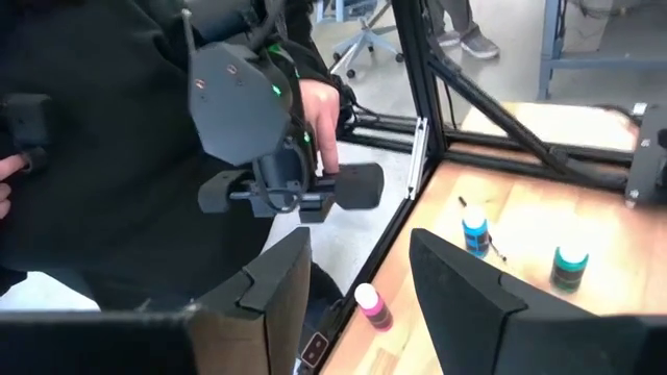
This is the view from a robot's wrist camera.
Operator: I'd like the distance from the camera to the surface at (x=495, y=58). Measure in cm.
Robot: 213.8 cm
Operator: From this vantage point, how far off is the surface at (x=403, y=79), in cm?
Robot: 243.9 cm
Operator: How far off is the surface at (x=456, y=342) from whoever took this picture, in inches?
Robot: 3.0 in
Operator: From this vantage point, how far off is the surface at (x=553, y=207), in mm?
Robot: 534 mm
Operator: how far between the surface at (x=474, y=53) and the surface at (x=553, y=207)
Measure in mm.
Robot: 2000 mm
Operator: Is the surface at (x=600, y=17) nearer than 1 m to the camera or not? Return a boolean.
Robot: False
